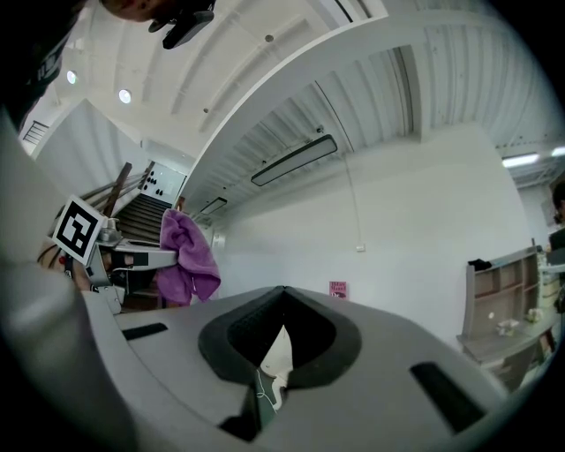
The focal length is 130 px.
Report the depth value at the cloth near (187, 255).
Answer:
0.7 feet
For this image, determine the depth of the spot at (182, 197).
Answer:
8.3 feet
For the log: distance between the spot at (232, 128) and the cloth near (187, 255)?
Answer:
4.6 feet
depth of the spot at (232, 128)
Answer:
3.7 feet
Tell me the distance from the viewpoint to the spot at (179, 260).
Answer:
0.6 feet
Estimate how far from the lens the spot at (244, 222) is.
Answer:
9.1 feet
